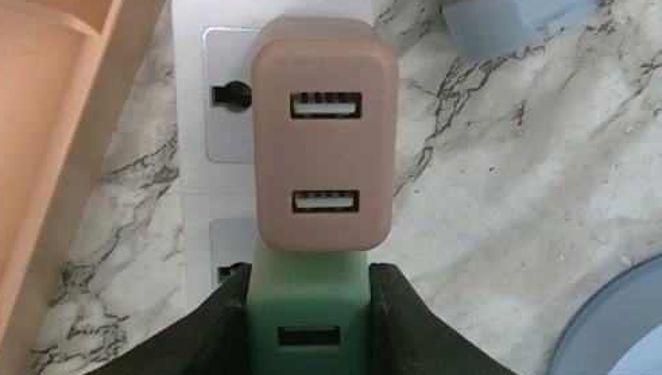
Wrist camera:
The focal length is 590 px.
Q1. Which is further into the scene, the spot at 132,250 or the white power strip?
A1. The spot at 132,250.

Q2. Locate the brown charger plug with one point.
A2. 324,130

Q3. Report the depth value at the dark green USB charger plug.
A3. About 0.120 m.

